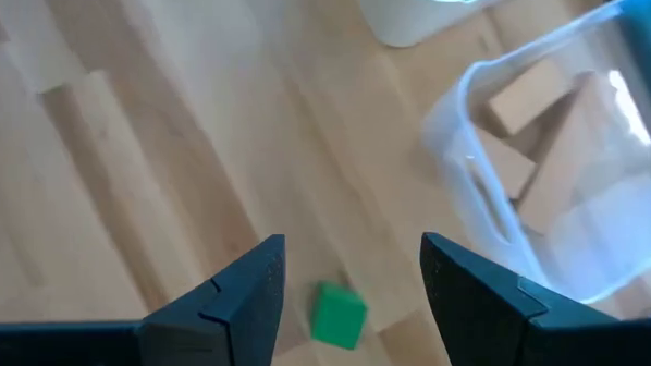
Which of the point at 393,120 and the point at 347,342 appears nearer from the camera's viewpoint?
the point at 347,342

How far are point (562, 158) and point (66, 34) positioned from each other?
0.350 meters

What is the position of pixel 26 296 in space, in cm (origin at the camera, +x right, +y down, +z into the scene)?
(-19.4, 7.4, 22.5)

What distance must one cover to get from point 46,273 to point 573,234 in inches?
14.81

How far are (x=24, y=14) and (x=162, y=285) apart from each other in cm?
20.0

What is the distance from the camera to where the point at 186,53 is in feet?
0.789

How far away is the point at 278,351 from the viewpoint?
0.243 meters

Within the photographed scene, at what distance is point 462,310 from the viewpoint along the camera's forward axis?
0.081m

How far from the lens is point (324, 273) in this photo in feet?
0.814

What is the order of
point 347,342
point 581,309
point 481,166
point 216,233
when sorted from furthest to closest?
point 216,233
point 347,342
point 481,166
point 581,309

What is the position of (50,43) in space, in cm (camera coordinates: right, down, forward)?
(-18.2, -9.2, 23.0)

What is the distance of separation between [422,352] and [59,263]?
25.7cm

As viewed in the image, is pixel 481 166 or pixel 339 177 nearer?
pixel 481 166

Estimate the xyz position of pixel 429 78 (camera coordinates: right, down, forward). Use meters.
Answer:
(0.076, -0.076, 0.260)

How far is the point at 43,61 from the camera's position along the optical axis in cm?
22.9

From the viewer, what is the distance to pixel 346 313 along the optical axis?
8.69 inches

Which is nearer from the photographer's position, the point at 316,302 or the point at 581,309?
the point at 581,309

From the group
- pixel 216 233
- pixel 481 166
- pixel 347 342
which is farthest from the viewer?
pixel 216 233

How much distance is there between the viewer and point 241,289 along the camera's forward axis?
0.069 metres

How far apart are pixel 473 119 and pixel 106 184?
26.1cm

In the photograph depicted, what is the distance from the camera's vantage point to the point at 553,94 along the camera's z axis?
9.98 inches

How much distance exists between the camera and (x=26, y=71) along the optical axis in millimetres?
228
